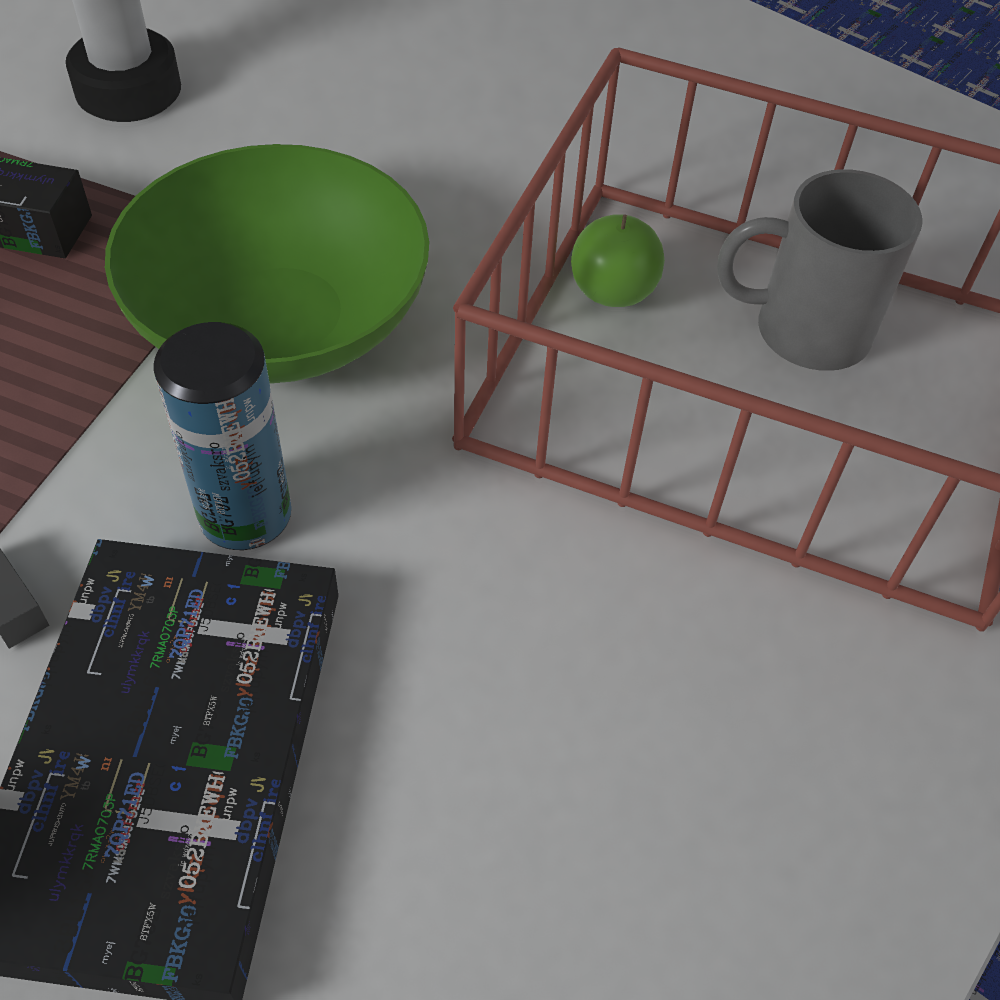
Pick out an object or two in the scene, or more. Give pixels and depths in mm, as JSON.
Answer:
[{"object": "bowl", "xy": [272, 254], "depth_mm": 795}]

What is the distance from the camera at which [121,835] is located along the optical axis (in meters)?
0.536

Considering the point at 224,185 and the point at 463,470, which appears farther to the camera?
the point at 224,185

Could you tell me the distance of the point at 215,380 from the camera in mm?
560

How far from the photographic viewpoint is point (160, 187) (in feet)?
2.480

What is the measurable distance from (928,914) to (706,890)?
0.105 m

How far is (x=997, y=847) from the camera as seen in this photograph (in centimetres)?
57.9

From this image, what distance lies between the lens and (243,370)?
0.565 m

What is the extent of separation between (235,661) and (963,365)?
1.640 ft

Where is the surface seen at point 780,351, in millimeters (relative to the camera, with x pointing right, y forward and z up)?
(182, 766, 96)

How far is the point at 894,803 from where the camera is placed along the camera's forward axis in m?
0.590

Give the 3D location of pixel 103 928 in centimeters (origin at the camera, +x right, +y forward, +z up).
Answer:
(-17.2, 51.1, -18.6)

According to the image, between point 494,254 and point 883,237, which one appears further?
point 883,237

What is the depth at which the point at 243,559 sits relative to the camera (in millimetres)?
625

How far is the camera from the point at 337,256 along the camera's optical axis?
79.2 cm

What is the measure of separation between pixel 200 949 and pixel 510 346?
1.321 ft

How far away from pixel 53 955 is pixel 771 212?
0.658 m

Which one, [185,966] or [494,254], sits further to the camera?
[494,254]
